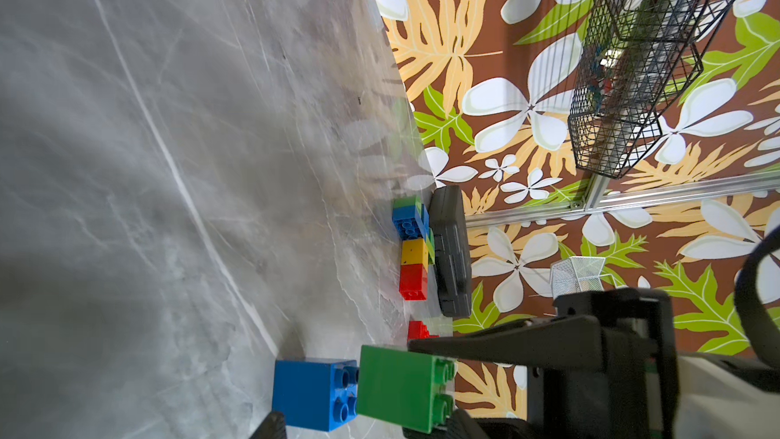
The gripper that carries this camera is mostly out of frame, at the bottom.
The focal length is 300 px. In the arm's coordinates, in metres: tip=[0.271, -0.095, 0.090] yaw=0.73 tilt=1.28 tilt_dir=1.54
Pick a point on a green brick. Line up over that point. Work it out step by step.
Green brick: pixel (405, 379)
Spot straight below the gripper: (193, 412)
Error right in the image ≈ 0.046 m
Error up in the image ≈ 0.011 m
Image right, in the arm's axes = (cos(yaw), sin(yaw)) = (cos(0.73), sin(0.73)) = (0.745, 0.667)
Image up, in the arm's axes = (-sin(yaw), cos(yaw)) = (-0.667, 0.745)
Move = error right * image right + error up * image up = 0.046 * (0.745, 0.667) + 0.011 * (-0.667, 0.745) = (0.027, 0.039) m
Goal = tip + move = (0.271, -0.095) + (0.027, 0.039) = (0.298, -0.056) m
Length of the move = sqrt(0.027^2 + 0.039^2) = 0.047 m
Already lined up (within 0.02 m)? 0.047 >= 0.02, so no
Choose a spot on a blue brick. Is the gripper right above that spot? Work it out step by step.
Blue brick: pixel (314, 396)
Spot straight below the gripper: (193, 412)
Error right in the image ≈ 0.049 m
Error up in the image ≈ 0.002 m
Image right, in the arm's axes = (cos(yaw), sin(yaw)) = (cos(0.73), sin(0.73)) = (0.745, 0.667)
Image up, in the arm's axes = (-sin(yaw), cos(yaw)) = (-0.667, 0.745)
Move = error right * image right + error up * image up = 0.049 * (0.745, 0.667) + 0.002 * (-0.667, 0.745) = (0.035, 0.034) m
Goal = tip + move = (0.271, -0.095) + (0.035, 0.034) = (0.306, -0.061) m
Length of the move = sqrt(0.035^2 + 0.034^2) = 0.049 m
Lined up (within 0.02 m)? 0.049 >= 0.02, so no
